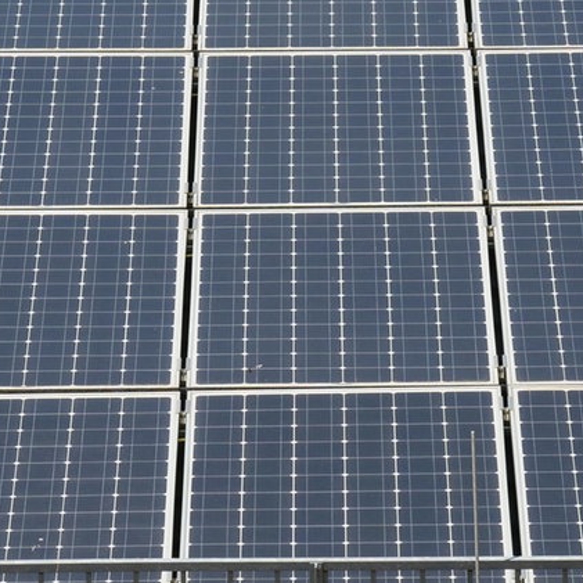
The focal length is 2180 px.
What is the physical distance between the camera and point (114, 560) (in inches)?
480

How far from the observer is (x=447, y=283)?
14198 mm

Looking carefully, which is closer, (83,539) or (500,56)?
(83,539)

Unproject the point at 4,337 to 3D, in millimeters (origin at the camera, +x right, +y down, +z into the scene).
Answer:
(-1828, 290, 13956)

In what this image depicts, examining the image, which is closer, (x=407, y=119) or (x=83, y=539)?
(x=83, y=539)

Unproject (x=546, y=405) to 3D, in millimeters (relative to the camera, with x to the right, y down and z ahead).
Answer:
(1568, 698, 13415)

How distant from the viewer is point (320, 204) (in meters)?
14.7

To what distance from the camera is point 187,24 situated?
16.0 meters

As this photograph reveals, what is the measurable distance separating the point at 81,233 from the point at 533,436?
11.2 feet

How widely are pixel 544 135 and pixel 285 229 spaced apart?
2005mm

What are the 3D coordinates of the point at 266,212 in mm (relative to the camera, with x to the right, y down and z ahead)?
(-168, -530, 14630)

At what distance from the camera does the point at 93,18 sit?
16.1 meters

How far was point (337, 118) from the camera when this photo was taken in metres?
15.3

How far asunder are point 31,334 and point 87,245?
84cm

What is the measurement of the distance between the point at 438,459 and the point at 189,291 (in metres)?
2.10

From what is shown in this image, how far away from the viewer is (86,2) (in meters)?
16.2

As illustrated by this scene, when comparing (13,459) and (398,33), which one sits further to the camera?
(398,33)

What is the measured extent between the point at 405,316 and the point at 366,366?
1.62 feet

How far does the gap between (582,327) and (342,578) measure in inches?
96.8

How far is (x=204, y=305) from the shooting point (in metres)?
14.1

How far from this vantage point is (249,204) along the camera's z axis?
14.7 metres
